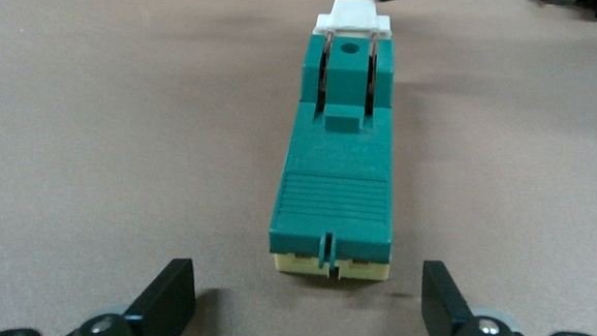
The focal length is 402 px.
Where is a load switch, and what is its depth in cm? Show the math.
Pixel: (337, 161)
Opposite edges: (291, 135), (391, 141)
Span in pixels = sqrt((391 - 291)**2 + (141 - 135)**2) = 100 px
Physical span ~ 4.2 cm
Depth = focal length * physical span / span in pixels = 402 * 4.2 / 100 = 16.9 cm
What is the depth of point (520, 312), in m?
0.15
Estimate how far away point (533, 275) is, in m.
0.16
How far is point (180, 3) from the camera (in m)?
0.32
